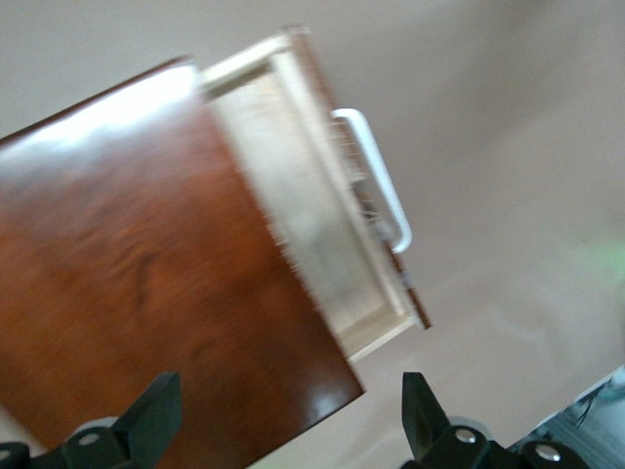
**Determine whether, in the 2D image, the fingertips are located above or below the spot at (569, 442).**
above

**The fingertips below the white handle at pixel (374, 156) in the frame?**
yes

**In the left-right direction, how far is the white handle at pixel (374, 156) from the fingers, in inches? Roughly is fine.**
right by 4 in

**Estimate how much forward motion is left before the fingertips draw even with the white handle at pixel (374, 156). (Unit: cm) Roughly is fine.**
about 40 cm

